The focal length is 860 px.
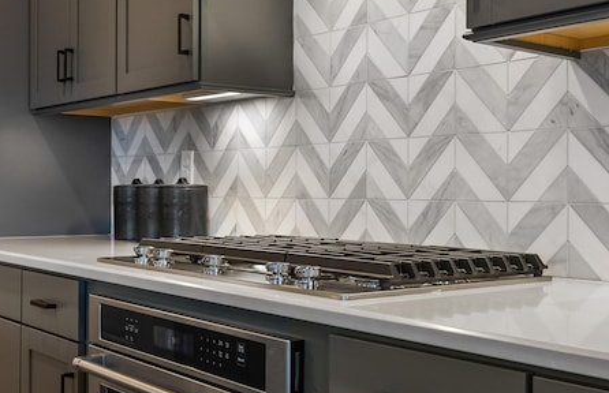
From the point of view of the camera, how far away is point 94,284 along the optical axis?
2.04 metres

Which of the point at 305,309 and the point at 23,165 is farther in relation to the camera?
the point at 23,165

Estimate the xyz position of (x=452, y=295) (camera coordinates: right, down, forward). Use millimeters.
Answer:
(257, 172, 1478)

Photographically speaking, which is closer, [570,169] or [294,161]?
[570,169]

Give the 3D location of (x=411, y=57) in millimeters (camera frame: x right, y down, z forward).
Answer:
(265, -342, 2109)

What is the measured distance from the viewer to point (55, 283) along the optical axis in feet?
7.14

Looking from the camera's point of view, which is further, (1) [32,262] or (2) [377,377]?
(1) [32,262]

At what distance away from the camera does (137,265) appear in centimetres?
197

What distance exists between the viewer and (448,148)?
2.01 m

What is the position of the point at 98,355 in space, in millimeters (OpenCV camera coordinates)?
(-470, 364, 1966)

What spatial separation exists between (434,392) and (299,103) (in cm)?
143

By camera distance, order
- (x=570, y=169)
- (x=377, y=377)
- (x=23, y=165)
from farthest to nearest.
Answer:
(x=23, y=165) → (x=570, y=169) → (x=377, y=377)

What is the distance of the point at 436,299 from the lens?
55.8 inches

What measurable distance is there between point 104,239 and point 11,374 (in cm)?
74

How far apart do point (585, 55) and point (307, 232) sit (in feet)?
3.22

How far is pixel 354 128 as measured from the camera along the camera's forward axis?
2275mm

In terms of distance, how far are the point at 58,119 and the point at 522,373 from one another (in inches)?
101

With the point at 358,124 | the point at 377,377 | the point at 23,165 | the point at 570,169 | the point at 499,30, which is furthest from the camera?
the point at 23,165

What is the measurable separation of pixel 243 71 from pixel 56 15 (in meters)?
0.98

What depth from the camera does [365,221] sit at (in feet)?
7.37

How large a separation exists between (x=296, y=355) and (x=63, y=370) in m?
0.98

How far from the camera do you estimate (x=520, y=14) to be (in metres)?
1.42

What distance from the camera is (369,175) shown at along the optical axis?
2232 millimetres
